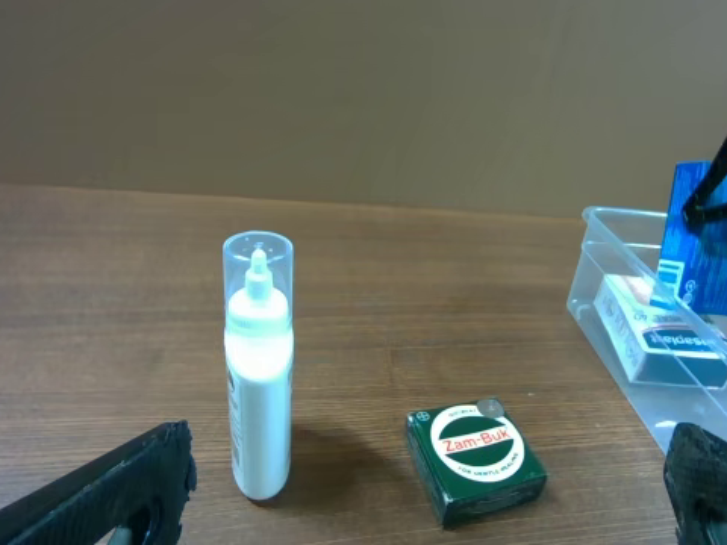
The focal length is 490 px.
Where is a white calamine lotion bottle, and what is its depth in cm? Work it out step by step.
Location: (258, 252)
Edges: (226, 365), (291, 365)
Apparent span = 291 − 226 = 65 px
Physical span ≈ 2.8 cm
Distance = focal length × physical span / apparent span = 490 × 2.8 / 65 = 21.1 cm
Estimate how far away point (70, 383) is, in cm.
30.7
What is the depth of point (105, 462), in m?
0.074
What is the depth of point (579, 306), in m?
0.455
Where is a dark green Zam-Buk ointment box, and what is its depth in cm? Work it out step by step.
Location: (477, 462)
Edges: (460, 405), (493, 510)
Apparent span = √((493 − 460)² + (510 − 405)²) = 110 px
Physical span ≈ 6.2 cm
Distance = focal length × physical span / apparent span = 490 × 6.2 / 110 = 27.6 cm
